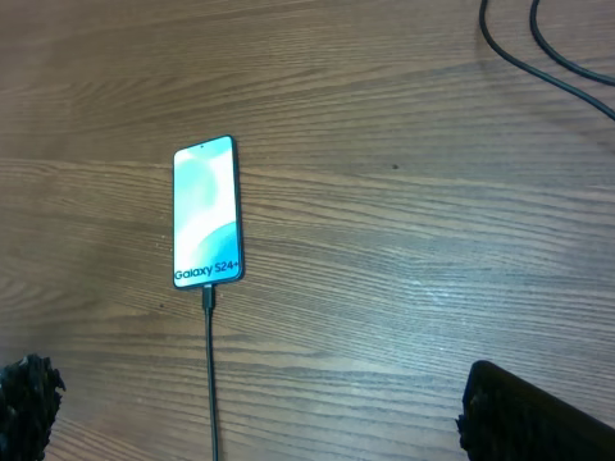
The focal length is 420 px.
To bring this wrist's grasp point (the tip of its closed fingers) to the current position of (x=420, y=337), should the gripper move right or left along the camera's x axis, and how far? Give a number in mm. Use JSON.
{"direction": "right", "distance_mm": 97}

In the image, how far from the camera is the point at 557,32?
0.382m

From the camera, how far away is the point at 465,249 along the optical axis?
346 mm

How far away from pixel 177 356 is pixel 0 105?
0.514m

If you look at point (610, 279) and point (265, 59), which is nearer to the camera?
point (610, 279)

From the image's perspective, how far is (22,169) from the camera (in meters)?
0.531

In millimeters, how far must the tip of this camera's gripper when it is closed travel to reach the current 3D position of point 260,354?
281

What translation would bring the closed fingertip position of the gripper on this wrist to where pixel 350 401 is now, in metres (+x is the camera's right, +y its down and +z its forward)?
(0.043, 0.101, 0.238)

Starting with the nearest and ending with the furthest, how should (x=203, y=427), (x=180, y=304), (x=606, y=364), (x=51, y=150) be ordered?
(x=606, y=364) < (x=203, y=427) < (x=180, y=304) < (x=51, y=150)

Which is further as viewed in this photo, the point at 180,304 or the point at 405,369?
the point at 180,304

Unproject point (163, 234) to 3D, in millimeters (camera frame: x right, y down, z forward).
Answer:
(-154, 5, 432)

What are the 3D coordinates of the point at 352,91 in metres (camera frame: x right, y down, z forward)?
(0.045, -0.139, 0.421)

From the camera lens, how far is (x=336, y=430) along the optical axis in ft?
1.078

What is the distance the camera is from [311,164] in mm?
408

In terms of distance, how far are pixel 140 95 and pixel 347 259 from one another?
0.346m

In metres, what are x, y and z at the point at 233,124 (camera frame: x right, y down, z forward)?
(-0.082, -0.116, 0.451)

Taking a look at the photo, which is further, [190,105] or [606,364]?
[190,105]

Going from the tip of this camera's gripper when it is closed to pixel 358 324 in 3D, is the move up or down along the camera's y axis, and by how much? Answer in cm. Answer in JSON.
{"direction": "down", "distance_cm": 4.4}

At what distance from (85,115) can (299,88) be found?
11.84 inches

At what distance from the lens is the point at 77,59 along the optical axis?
57.1 cm

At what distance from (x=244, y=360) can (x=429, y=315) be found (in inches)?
6.38

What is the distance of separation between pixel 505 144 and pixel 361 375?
0.226 meters

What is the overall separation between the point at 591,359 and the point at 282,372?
0.223m

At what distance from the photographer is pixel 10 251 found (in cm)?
49.0

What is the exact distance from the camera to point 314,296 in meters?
0.367

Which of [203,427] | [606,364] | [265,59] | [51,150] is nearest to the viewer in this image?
[606,364]

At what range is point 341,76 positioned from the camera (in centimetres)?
43.1
